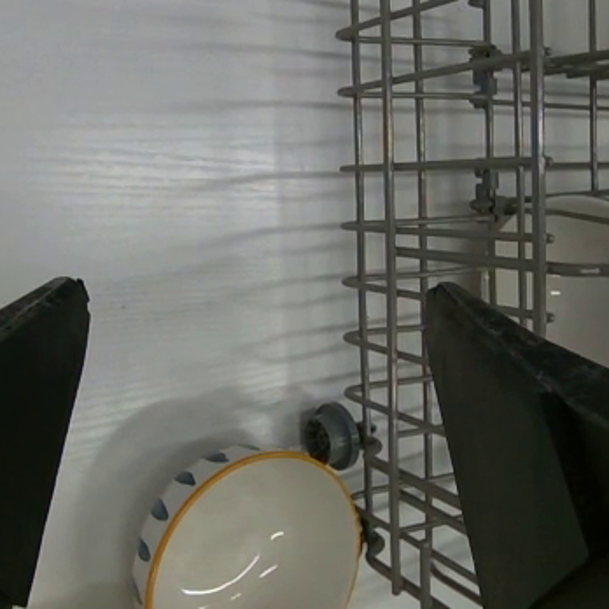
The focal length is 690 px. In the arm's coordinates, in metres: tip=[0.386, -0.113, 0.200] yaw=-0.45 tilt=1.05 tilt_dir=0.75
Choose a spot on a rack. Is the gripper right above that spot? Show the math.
Rack: at (480, 39)
Where the gripper would land: (51, 272)
Error right in the picture ≈ 0.269 m
Error up in the picture ≈ 0.147 m
Picture right, in the arm's axes = (cos(yaw), sin(yaw)) = (cos(-0.45), sin(-0.45)) = (0.900, -0.435)
Picture up, in the arm's axes = (-sin(yaw), cos(yaw)) = (0.435, 0.900)
Move = error right × picture right + error up × picture up = 0.269 × (0.900, -0.435) + 0.147 × (0.435, 0.900) = (0.306, 0.015) m
Target = tip + move = (0.386, -0.113) + (0.306, 0.015) = (0.692, -0.098) m
Length of the move = √(0.306² + 0.015²) = 0.306 m
Lined up (within 0.02 m)? 0.306 ≥ 0.02, so no
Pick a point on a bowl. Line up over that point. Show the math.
Bowl: at (251, 538)
Where the gripper would land: (51, 272)
Error right in the picture ≈ 0.095 m
Error up in the picture ≈ -0.134 m
Picture right, in the arm's axes = (cos(yaw), sin(yaw)) = (cos(-0.45), sin(-0.45)) = (0.900, -0.435)
Picture up, in the arm's axes = (-sin(yaw), cos(yaw)) = (0.435, 0.900)
Move = error right × picture right + error up × picture up = 0.095 × (0.900, -0.435) + (-0.134) × (0.435, 0.900) = (0.027, -0.162) m
Target = tip + move = (0.386, -0.113) + (0.027, -0.162) = (0.413, -0.275) m
Length of the move = √(0.027² + (-0.162)²) = 0.164 m
Lined up before moving (within 0.02 m)? 0.164 ≥ 0.02, so no
